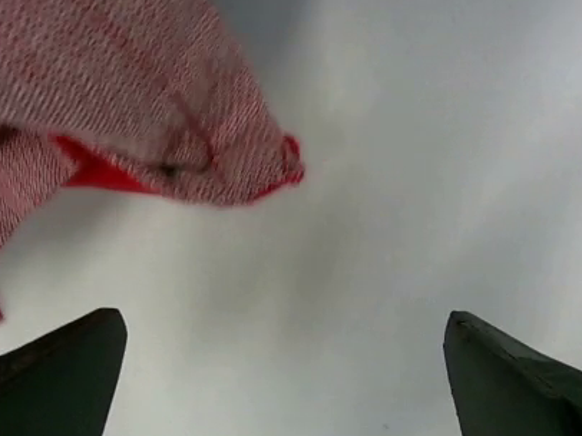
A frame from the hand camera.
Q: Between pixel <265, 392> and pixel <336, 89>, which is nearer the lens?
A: pixel <336, 89>
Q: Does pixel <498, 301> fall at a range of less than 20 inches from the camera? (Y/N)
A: Y
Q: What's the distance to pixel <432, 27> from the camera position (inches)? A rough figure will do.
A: 7 inches
